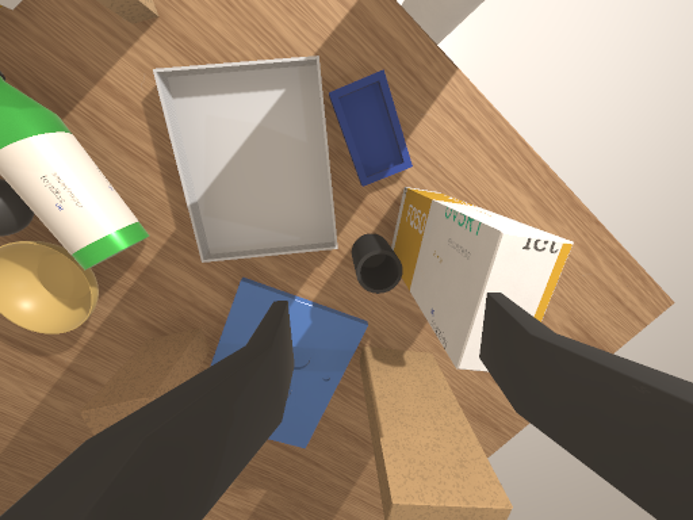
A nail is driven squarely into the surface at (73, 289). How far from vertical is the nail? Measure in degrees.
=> 0°.
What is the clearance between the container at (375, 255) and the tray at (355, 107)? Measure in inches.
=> 1.9 in.
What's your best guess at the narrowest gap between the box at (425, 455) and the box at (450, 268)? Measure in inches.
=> 4.3 in.
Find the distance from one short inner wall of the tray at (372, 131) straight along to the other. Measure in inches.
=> 2.7 in.
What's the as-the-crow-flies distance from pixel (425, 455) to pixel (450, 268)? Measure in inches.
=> 6.0 in.
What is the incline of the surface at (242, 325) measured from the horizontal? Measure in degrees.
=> 0°.
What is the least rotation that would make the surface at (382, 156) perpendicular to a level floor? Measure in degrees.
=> 90°.
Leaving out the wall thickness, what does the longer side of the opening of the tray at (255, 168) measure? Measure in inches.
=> 6.1 in.
